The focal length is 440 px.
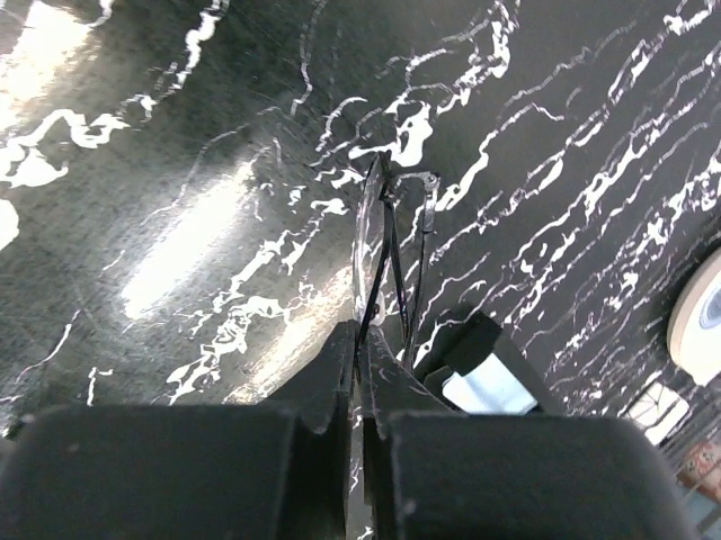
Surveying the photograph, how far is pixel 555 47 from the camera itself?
28.8 centimetres

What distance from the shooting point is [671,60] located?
0.34 meters

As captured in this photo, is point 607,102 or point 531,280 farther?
point 531,280

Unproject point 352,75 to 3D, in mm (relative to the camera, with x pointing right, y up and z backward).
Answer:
(-6, 110, -242)

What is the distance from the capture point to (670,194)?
405 millimetres

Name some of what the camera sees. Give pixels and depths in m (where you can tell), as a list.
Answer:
- case (487, 383): 0.372 m
- sunglasses (370, 242)

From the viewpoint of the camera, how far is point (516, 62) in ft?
0.92

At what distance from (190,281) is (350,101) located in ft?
0.45

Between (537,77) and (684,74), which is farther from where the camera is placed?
(684,74)

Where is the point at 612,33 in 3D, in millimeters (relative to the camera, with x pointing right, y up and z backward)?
(174, 168, -302)

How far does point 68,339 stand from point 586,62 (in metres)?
0.37

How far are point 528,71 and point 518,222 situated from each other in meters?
0.11

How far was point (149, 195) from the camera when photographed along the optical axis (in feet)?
0.74

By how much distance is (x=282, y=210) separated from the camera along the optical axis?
0.26 m

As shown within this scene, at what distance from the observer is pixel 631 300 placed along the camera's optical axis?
45.3 centimetres

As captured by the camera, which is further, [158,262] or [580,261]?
[580,261]

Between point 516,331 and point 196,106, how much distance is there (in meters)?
0.32

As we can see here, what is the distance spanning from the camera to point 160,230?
0.24m
